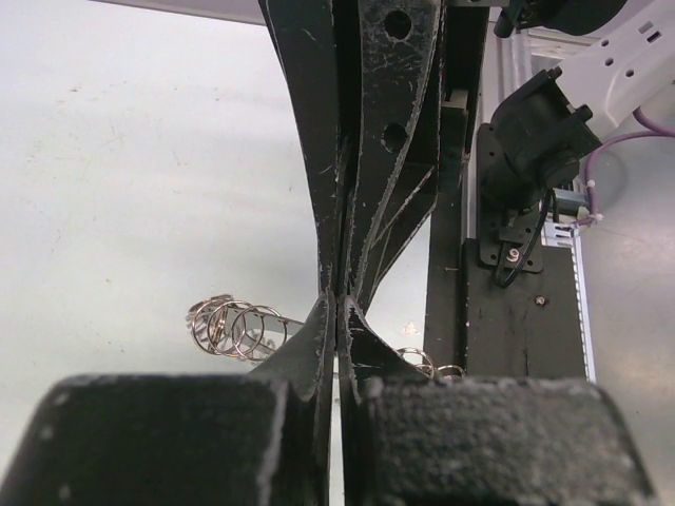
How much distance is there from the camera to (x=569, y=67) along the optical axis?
0.343m

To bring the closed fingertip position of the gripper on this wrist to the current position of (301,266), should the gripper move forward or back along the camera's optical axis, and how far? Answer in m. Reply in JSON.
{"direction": "forward", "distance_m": 0.284}

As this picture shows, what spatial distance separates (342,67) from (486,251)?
13.93 inches

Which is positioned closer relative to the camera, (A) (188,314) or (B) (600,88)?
(B) (600,88)

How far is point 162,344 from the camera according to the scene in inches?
15.38

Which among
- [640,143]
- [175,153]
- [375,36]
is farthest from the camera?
[640,143]

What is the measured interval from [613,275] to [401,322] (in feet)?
0.801

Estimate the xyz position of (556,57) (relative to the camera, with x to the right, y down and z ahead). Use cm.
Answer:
(31.2, -28.8, 59.1)

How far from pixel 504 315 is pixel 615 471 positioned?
1.367ft

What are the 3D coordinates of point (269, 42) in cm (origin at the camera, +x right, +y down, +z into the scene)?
(-9.9, -29.7, 56.8)

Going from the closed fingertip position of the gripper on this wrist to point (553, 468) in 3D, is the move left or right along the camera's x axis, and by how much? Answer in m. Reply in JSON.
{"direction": "right", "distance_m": 0.018}

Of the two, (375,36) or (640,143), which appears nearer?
(375,36)

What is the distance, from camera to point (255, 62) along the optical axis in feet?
1.809

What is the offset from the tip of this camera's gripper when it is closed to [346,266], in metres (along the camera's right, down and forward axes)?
(0.004, -0.014, 0.001)

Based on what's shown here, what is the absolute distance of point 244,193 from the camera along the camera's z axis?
0.466 meters

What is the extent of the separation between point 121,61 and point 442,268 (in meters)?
0.490

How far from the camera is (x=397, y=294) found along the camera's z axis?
0.426 meters

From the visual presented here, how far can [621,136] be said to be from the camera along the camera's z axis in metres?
0.520

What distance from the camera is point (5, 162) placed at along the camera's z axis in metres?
0.463

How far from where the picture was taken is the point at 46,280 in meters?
0.410

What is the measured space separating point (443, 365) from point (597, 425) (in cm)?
39.1

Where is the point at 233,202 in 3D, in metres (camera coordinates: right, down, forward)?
(-0.120, -0.060, 0.460)

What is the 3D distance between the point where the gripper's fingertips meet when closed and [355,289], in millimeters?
11

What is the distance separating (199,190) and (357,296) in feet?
1.180

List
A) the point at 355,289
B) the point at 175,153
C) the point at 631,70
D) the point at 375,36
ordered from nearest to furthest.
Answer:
the point at 375,36 < the point at 355,289 < the point at 631,70 < the point at 175,153

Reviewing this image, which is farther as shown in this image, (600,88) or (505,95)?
(505,95)

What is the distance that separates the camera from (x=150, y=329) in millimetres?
396
